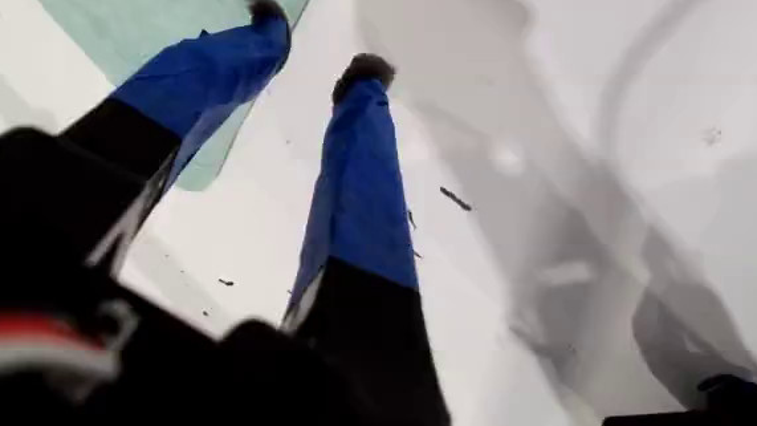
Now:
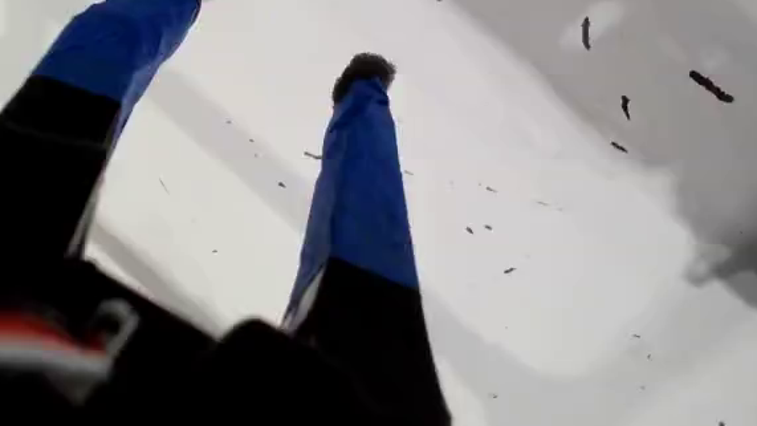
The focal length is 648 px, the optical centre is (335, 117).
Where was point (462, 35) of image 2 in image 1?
[307, 168]
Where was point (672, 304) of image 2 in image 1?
[474, 397]
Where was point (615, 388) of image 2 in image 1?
out of view
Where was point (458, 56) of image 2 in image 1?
[306, 184]
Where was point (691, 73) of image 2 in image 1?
[440, 190]
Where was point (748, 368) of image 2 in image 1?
out of view
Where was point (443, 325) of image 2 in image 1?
out of view
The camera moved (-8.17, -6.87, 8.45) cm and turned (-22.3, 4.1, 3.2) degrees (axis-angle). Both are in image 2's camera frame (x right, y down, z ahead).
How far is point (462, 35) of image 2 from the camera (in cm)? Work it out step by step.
In image 1: (307, 168)
Lens distortion: small
With the camera's turn undone = (307, 168) rotated by (22.3, -4.1, -3.2) degrees = (253, -88)
Disparity in x = 253 − 462 = -209 px
Pixels from centre = 253 − 335 = -82 px
Depth = (focal length × move right − pixels from centre × move ahead) ÷ disparity = (648 × (-8.17) − (-82) × 8.45) ÷ (-209) = (-5294.16 − (-692.9)) ÷ (-209) = -4601.26 ÷ (-209) = 22.0 cm
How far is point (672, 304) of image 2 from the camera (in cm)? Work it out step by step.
In image 1: (474, 397)
Lens distortion: small
With the camera's turn undone = (474, 397) rotated by (22.3, -4.1, -3.2) degrees = (424, 121)
Disparity in x = 424 − 672 = -248 px
Pixels from centre = 424 − 335 = 89 px
Depth = (focal length × move right − pixels from centre × move ahead) ÷ disparity = (648 × (-8.17) − 89 × 8.45) ÷ (-248) = (-5294.16 − 752.05) ÷ (-248) = -6046.21 ÷ (-248) = 24.4 cm
